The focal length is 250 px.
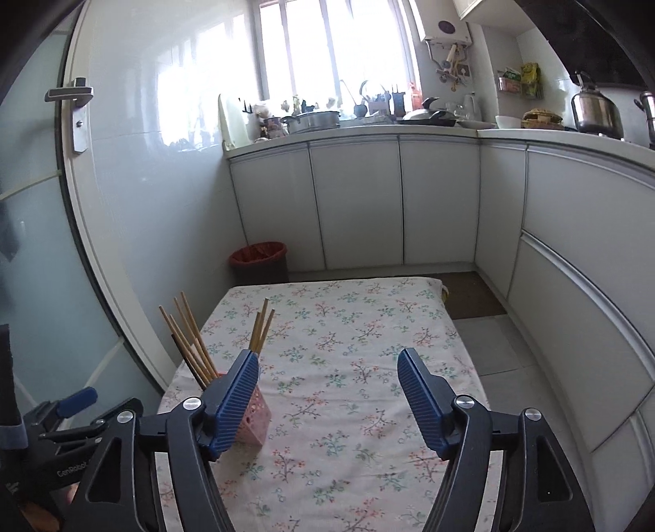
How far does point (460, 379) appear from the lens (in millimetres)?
378

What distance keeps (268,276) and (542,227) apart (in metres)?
1.051

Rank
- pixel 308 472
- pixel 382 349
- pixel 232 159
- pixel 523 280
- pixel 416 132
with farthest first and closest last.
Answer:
pixel 232 159 → pixel 416 132 → pixel 523 280 → pixel 382 349 → pixel 308 472

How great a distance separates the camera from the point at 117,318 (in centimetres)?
36.7

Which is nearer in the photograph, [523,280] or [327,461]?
[327,461]

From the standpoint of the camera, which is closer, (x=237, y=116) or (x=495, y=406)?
(x=495, y=406)

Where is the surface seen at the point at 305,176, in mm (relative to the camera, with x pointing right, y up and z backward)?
(-105, 501, -1058)

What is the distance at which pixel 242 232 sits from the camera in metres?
1.215

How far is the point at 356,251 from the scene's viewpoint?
122.9 centimetres

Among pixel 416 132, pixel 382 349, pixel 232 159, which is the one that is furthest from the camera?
pixel 232 159

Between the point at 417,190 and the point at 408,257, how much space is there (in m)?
0.339

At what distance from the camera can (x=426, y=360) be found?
436 mm

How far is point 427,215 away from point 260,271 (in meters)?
0.796

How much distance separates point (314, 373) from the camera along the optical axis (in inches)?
17.72

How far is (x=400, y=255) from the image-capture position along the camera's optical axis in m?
1.222

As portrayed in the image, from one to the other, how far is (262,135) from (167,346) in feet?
4.355

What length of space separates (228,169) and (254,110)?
60.8cm

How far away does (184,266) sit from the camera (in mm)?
765

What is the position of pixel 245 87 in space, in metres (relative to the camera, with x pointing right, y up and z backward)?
(-0.512, 1.236, -1.128)

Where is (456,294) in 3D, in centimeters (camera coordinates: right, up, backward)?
(61.2, -3.4, -110.6)

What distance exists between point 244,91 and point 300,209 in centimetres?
89.6

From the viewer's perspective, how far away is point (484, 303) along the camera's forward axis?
1021mm

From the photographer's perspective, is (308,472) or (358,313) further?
(358,313)
